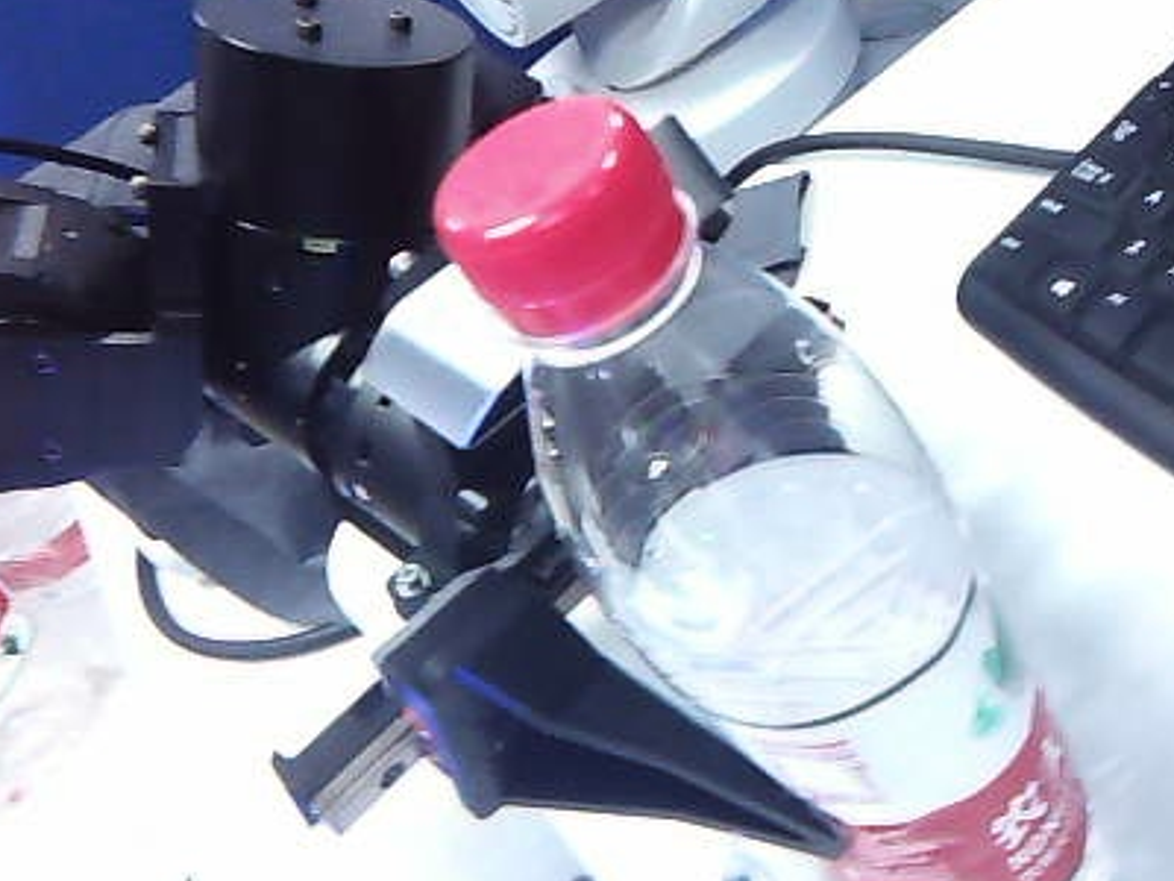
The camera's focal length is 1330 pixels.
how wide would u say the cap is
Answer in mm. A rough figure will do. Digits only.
30

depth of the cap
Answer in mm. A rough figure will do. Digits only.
166

